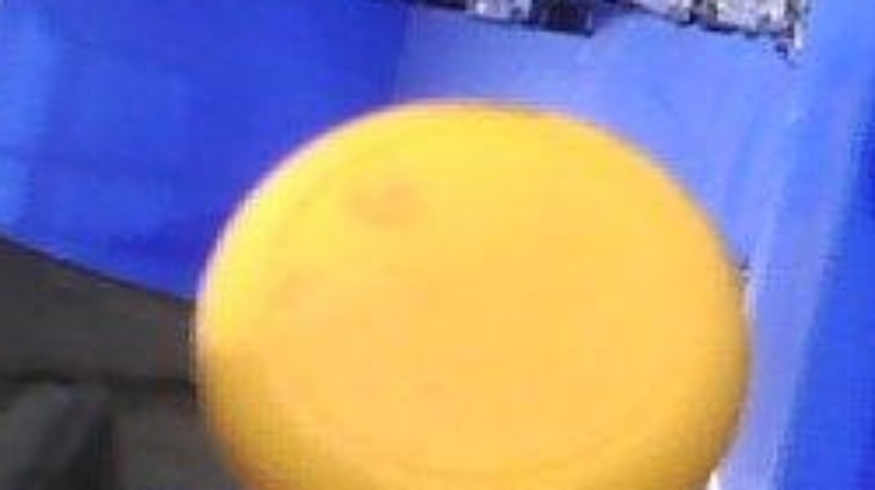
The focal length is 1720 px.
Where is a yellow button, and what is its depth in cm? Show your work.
Location: (470, 327)
Opposite edges: (201, 350), (743, 350)
Apparent span = 743 - 201 = 542 px
True span: about 3.2 cm
Distance from the camera = focal length * true span / apparent span = 1720 * 3.2 / 542 = 10.2 cm
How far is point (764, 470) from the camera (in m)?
0.22
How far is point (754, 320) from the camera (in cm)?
23.3
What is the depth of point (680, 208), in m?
0.10
